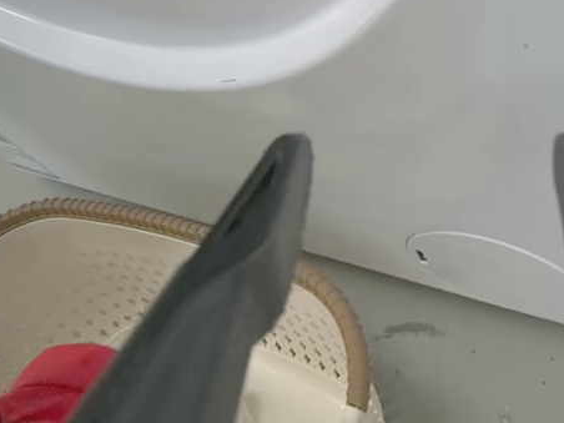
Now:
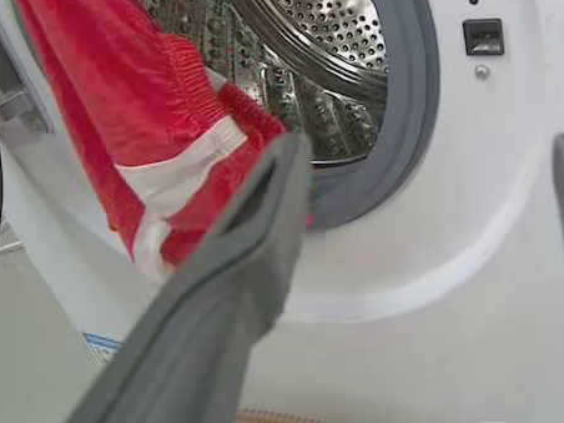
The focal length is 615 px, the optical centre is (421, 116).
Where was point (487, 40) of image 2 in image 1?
out of view
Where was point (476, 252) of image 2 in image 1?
out of view
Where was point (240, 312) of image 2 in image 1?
on the gripper
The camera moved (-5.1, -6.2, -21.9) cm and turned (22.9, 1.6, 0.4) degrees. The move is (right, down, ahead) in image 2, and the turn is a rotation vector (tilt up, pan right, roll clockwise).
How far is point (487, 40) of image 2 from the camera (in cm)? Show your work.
Same point in image 1: out of view, so can't triangulate
Depth by eye: about 35.5 cm
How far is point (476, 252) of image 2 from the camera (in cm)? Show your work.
Same point in image 1: out of view, so can't triangulate
Depth by eye: about 42.8 cm
